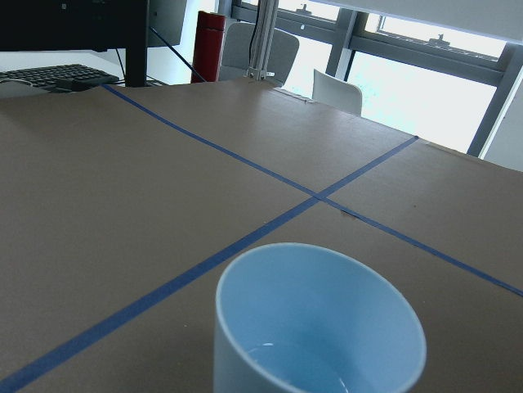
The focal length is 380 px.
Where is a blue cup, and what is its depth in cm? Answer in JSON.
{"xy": [327, 287], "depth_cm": 18.0}
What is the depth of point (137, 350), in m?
0.205
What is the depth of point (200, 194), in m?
0.367
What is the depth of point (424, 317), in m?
0.274
